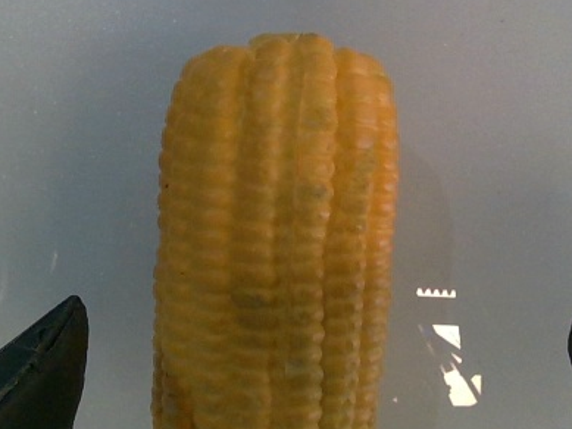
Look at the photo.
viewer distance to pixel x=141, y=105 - 16.4 cm
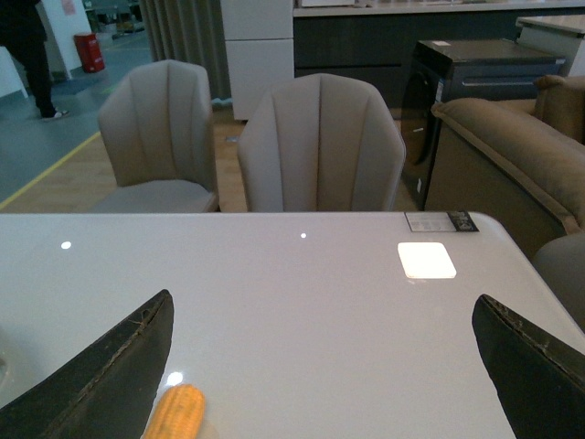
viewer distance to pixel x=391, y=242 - 73.2 cm
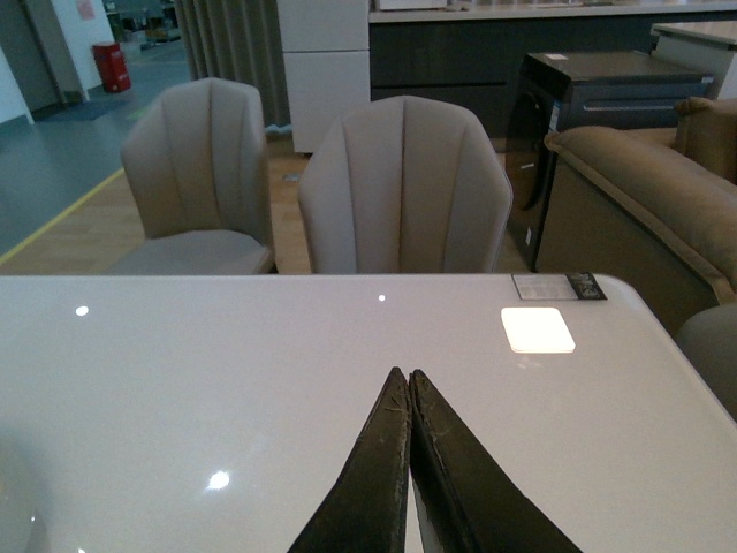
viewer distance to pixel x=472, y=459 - 7.3 cm
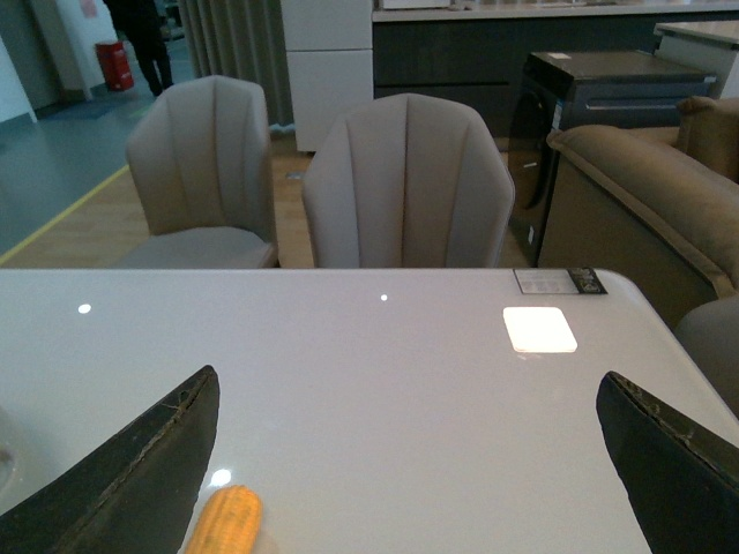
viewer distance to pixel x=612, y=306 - 72.3 cm
